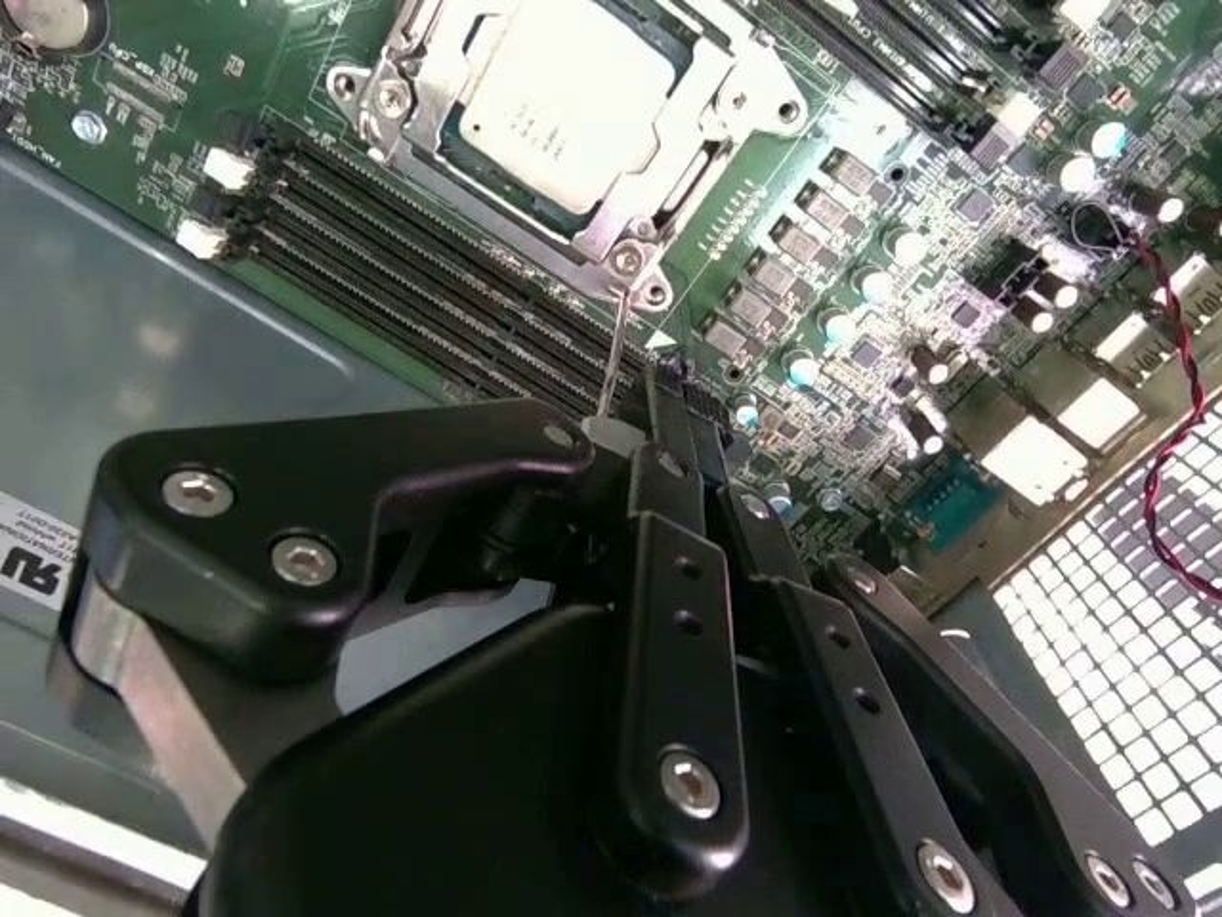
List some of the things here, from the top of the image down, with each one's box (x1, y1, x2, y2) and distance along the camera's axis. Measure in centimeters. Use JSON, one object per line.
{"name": "green motherboard", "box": [0, 0, 1222, 598], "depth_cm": 19.6}
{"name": "black memory slot", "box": [787, 0, 947, 132], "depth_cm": 17.8}
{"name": "black memory slot", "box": [288, 141, 645, 376], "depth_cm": 19.3}
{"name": "black memory slot", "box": [284, 183, 605, 392], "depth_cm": 21.0}
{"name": "black memory slot", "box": [262, 206, 596, 416], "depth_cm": 20.9}
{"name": "black memory slot", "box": [250, 237, 525, 397], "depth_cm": 20.4}

